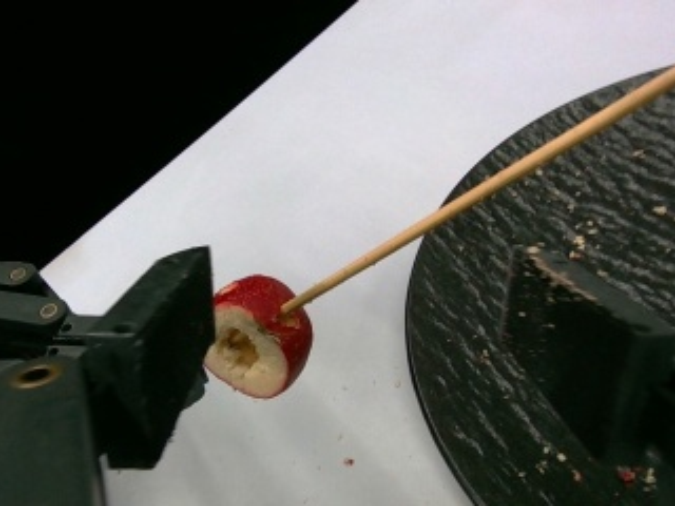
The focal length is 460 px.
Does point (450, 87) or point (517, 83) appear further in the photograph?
point (450, 87)

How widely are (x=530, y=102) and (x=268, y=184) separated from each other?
0.181m

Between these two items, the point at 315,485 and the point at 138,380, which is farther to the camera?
the point at 315,485

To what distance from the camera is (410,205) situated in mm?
250

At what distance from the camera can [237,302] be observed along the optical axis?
0.121 m

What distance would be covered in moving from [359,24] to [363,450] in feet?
1.377

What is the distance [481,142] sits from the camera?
0.839 ft

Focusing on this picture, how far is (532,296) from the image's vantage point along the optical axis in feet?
0.303

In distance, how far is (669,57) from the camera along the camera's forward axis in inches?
9.06

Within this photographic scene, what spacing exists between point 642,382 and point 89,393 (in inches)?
3.12

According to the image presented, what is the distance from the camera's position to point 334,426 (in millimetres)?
187

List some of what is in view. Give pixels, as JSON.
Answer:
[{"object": "thin wooden skewer", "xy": [524, 161]}]

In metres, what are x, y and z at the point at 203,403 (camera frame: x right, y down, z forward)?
(-0.067, 0.076, 0.229)

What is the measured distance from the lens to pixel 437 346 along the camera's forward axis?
0.165m

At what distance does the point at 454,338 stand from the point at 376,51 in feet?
1.018

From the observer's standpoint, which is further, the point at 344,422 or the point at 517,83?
the point at 517,83

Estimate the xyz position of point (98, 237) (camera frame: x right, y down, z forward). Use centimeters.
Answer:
(-22.8, -1.5, 43.1)

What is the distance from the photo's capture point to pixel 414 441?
16.8cm
